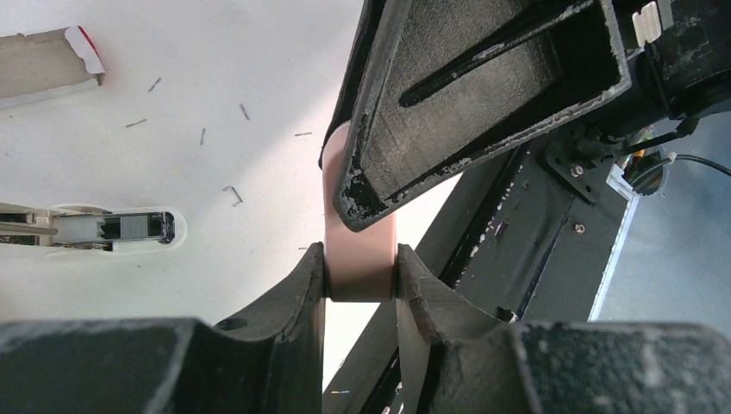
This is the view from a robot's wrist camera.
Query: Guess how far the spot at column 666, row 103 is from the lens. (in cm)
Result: About 28.8 cm
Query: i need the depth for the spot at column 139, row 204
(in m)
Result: About 0.223 m
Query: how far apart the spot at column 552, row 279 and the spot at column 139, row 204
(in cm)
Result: About 31.1 cm
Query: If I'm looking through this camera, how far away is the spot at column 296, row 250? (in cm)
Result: About 24.9 cm
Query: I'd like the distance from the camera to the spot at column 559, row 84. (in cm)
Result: About 9.8 cm
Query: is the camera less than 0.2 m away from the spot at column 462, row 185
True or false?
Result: False
